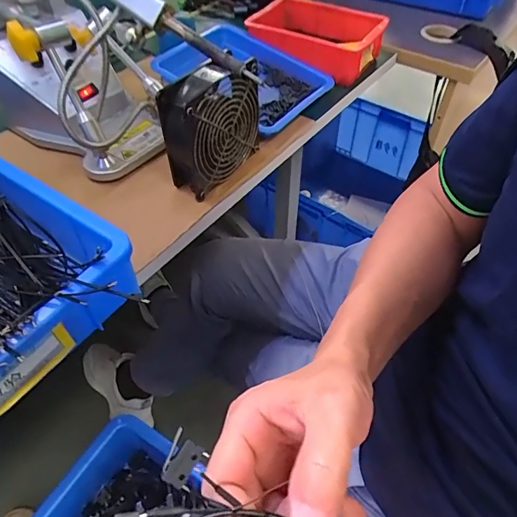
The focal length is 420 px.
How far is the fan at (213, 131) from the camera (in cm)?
46.3
